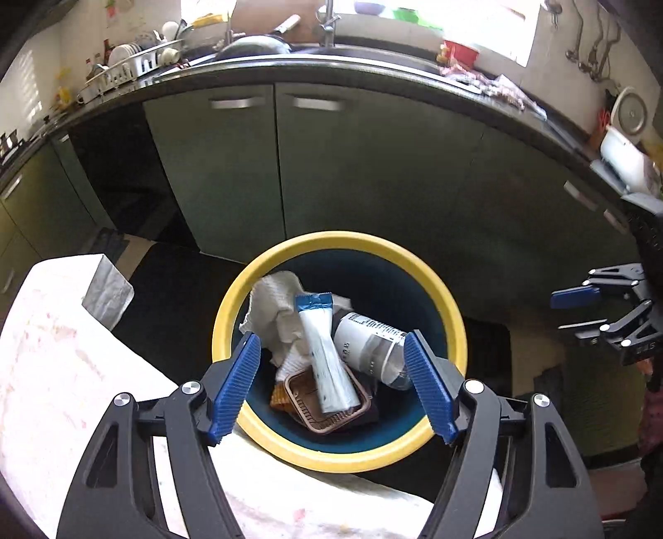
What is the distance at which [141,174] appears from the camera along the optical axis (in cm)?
64.3

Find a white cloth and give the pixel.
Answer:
(62, 353)

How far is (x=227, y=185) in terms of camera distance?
0.629 metres

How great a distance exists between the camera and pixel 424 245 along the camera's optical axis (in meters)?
0.638

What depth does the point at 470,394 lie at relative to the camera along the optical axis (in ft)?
0.221

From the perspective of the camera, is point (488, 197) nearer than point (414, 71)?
No

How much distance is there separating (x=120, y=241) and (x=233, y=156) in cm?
104.5

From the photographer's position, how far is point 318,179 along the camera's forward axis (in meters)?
0.553

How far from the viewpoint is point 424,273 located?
252 millimetres

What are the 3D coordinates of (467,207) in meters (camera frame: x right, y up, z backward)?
(0.311, 0.148, -0.501)

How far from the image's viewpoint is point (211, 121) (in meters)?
0.464

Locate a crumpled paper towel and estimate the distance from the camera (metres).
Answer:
(274, 307), 0.257 metres

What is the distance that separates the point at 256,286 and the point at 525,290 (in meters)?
0.839

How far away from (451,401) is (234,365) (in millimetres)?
81

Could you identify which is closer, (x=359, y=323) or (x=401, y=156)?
(x=359, y=323)

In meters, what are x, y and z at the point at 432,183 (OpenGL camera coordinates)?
(0.218, 0.189, -0.481)

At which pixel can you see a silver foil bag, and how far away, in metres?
[327,366], 0.225 metres

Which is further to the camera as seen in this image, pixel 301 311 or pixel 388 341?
pixel 301 311

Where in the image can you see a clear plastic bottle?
[373, 344]

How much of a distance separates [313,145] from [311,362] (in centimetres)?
42.7

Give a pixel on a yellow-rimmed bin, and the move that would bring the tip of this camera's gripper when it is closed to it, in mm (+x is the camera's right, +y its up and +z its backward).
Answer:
(340,241), offset (13, 69, -142)

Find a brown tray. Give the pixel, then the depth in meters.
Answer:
(315,411), 0.224 meters

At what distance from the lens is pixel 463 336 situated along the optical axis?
0.703 ft
